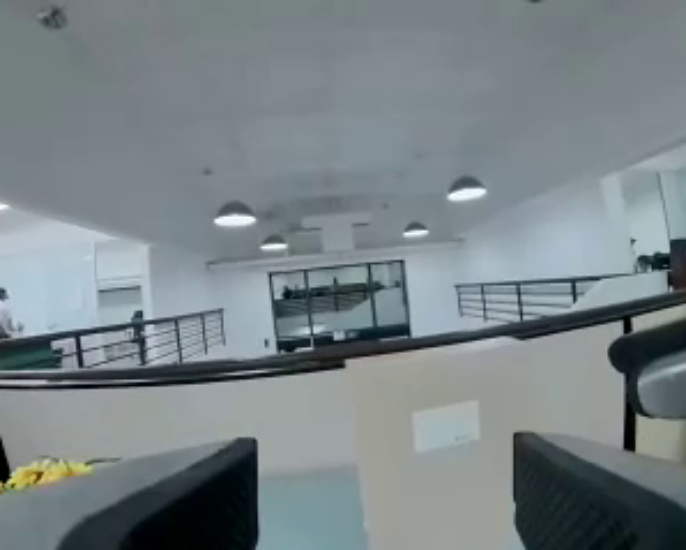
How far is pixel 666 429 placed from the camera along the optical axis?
0.778 meters

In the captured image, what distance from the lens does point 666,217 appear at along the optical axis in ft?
11.752

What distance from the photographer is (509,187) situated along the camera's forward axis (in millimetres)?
5327

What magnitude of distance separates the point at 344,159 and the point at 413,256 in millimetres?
3094

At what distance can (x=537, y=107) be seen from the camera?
158.77 inches

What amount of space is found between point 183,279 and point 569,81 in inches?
284.32

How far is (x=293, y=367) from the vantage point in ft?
2.551

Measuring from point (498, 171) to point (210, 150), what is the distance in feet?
15.575

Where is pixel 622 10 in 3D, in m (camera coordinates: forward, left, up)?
(2.223, -2.689, 2.644)

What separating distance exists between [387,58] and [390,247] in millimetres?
4811

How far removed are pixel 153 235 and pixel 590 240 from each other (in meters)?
6.465

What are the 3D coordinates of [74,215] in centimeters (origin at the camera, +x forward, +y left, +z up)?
(329.3, 293.0, 62.8)

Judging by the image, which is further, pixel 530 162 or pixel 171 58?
pixel 530 162

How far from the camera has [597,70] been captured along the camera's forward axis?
2826 millimetres

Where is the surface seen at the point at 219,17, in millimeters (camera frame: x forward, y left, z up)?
(2587, 1144, 2270)

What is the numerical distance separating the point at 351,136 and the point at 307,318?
466.1 centimetres

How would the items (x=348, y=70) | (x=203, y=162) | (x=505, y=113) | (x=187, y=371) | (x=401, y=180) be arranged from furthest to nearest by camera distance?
(x=401, y=180), (x=203, y=162), (x=505, y=113), (x=348, y=70), (x=187, y=371)

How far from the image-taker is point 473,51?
126.05 inches

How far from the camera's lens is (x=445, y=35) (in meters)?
2.995

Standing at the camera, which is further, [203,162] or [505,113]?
[203,162]

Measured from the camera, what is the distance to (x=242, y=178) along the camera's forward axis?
5854 millimetres

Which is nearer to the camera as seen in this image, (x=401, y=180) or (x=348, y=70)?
(x=348, y=70)

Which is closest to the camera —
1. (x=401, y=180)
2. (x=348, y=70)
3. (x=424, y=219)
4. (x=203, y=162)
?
(x=348, y=70)
